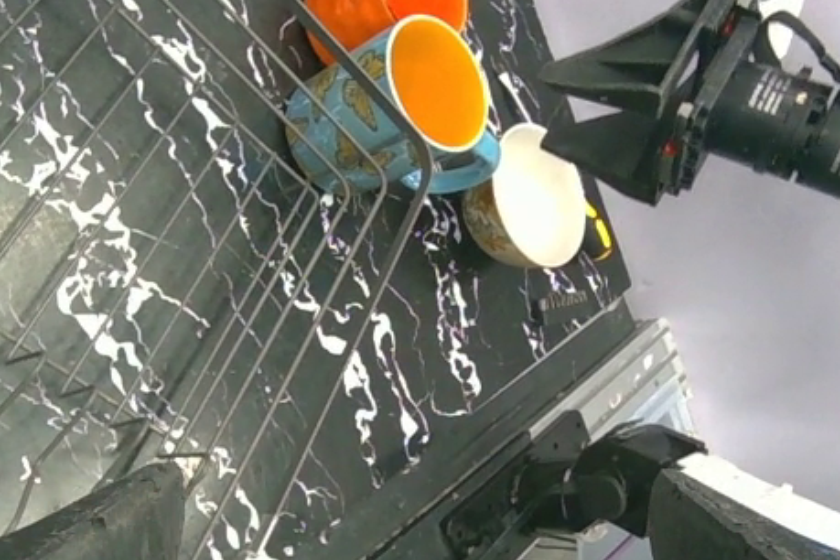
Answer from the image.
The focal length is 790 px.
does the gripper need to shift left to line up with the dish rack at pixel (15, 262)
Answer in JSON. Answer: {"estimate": true}
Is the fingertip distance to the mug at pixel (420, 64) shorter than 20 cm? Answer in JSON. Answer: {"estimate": false}
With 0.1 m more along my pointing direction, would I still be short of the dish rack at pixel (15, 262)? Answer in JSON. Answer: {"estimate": true}
